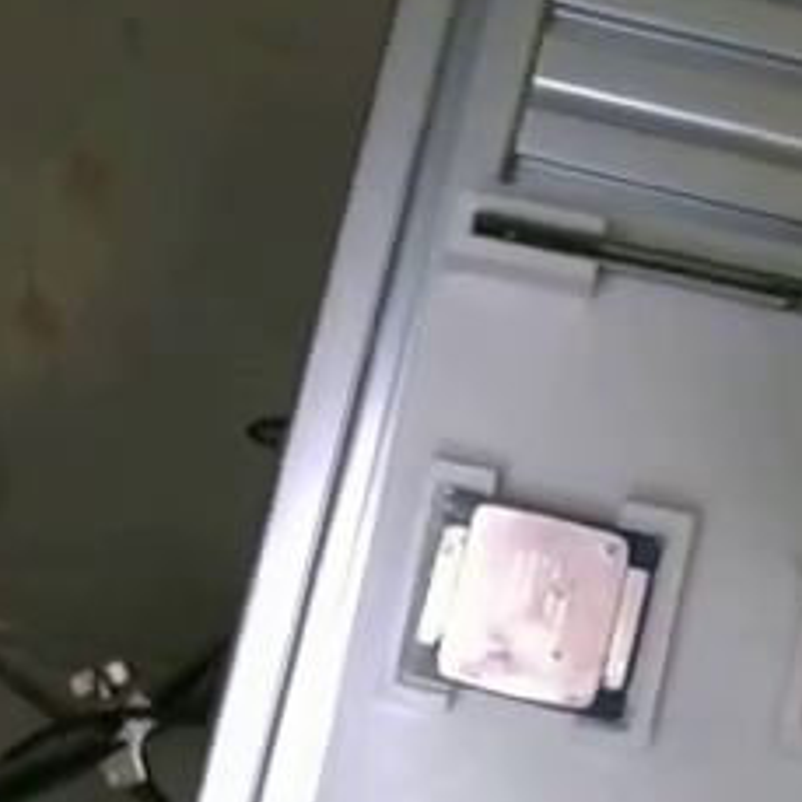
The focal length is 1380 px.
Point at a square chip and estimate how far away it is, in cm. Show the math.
Location: (530, 607)
Opposite edges: (424, 582), (639, 630)
Span in the image = √((639 − 424)² + (630 − 582)²) = 220 px
Actual span ≈ 5.1 cm
Distance = focal length × actual span / span in the image = 1380 × 5.1 / 220 = 32.0 cm
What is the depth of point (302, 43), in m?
1.21
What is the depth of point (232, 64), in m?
1.22
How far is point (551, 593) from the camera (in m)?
0.32
